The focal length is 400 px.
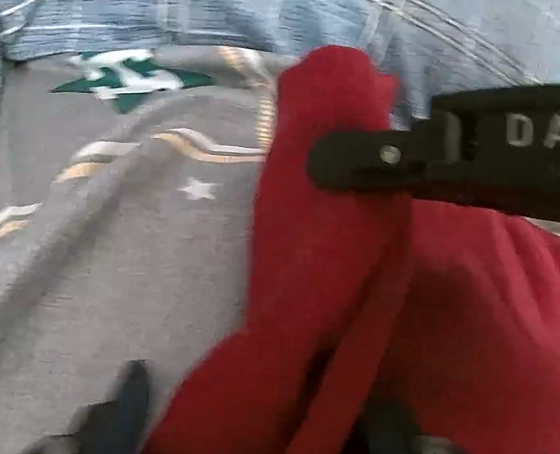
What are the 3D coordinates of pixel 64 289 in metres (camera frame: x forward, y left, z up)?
(0.128, 0.077, -0.021)

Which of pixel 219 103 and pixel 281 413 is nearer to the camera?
pixel 281 413

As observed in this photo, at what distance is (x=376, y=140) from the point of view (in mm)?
96

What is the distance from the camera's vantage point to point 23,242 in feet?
0.412

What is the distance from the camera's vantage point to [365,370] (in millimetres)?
99

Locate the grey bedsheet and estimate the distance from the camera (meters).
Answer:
(18, 294), 0.115 meters

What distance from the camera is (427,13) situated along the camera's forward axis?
0.254 meters

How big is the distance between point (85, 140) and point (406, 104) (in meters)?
0.235

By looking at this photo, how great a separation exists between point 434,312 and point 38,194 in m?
0.175

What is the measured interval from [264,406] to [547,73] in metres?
0.363

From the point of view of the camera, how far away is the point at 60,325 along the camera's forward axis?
0.120 meters

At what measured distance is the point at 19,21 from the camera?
21.1cm

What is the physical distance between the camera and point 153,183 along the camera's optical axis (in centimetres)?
17.5

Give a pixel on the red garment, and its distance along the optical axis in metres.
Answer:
[480, 320], 0.150 metres

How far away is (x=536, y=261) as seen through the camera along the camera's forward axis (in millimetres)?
199

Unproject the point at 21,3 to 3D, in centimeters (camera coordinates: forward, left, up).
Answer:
(20.5, 17.3, 16.2)

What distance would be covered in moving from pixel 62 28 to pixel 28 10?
0.100ft

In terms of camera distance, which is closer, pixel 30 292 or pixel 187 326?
pixel 30 292

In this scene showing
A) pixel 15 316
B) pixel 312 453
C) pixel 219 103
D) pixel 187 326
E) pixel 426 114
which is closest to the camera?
pixel 312 453
